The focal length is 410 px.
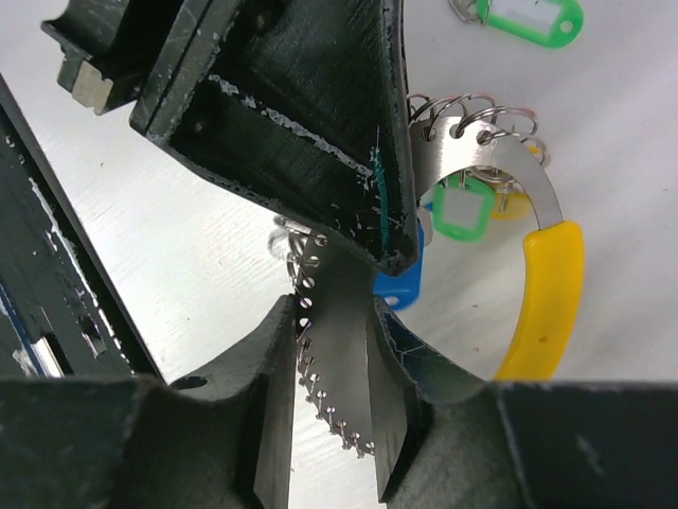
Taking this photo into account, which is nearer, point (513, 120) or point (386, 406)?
point (386, 406)

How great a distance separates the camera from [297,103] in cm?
10.2

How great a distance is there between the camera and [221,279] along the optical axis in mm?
229

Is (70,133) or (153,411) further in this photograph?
(70,133)

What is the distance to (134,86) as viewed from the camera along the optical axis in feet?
0.297

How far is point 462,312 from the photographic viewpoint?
198 mm

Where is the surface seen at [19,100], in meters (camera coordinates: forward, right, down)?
(0.265, -0.207, -0.101)

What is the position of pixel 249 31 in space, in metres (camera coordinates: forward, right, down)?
(0.093, -0.020, -0.051)

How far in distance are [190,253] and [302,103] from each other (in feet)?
0.512

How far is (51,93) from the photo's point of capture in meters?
0.258

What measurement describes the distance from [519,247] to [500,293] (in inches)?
0.90

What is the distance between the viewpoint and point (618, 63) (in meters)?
0.180

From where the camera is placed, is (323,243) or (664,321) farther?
(664,321)

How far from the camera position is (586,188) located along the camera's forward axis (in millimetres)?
184

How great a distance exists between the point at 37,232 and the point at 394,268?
0.246 meters

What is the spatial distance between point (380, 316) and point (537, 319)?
0.059 metres

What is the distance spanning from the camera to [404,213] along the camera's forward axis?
0.118 meters

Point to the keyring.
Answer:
(506, 168)
